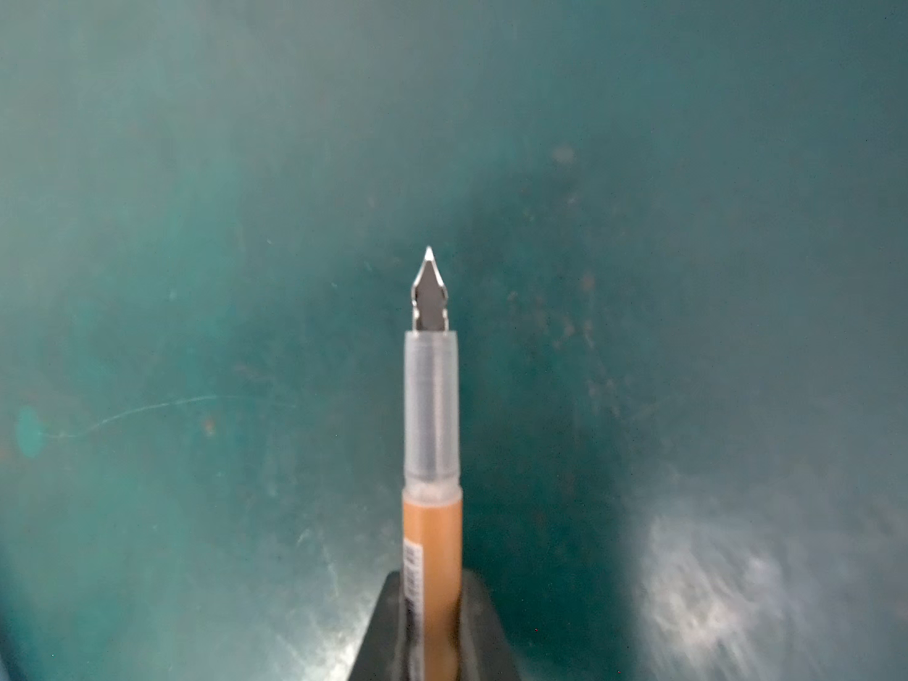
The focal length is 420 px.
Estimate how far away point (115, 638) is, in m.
0.12
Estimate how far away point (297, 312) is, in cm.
10.9
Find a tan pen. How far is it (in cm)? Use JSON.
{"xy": [432, 497], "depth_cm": 7.9}
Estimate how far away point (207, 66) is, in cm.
11.6
